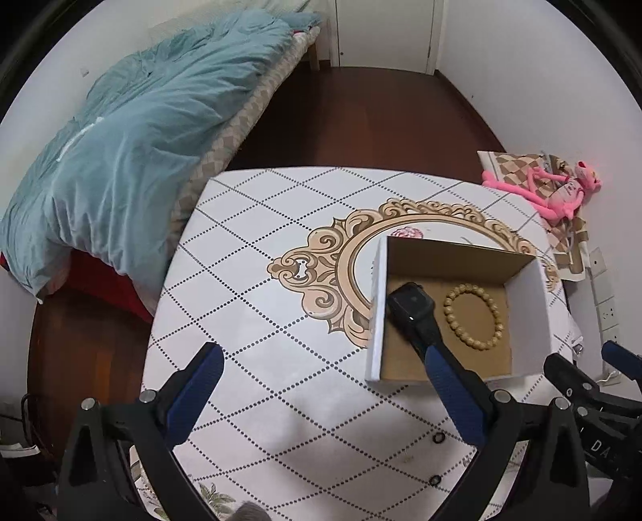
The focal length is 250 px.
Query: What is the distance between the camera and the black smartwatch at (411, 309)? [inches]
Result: 7.9 inches
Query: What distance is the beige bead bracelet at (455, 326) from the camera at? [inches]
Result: 9.1 inches
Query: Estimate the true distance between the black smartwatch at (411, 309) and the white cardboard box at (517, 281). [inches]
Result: 6.0 inches
